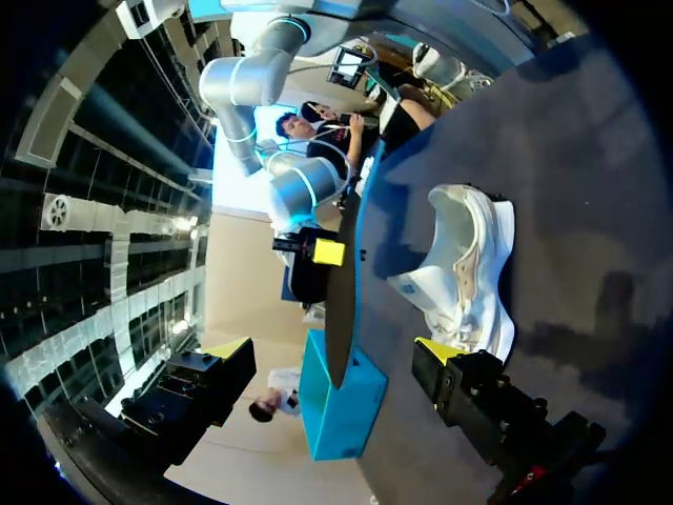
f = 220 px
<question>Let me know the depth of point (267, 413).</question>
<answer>Approximately 1.34 m.</answer>
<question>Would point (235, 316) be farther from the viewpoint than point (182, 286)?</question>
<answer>No</answer>
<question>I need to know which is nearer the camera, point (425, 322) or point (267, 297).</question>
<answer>Point (425, 322), I think.</answer>
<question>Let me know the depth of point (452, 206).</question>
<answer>I'd say 0.25 m.</answer>
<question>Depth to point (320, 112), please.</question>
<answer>It's roughly 1.36 m from the lens.</answer>
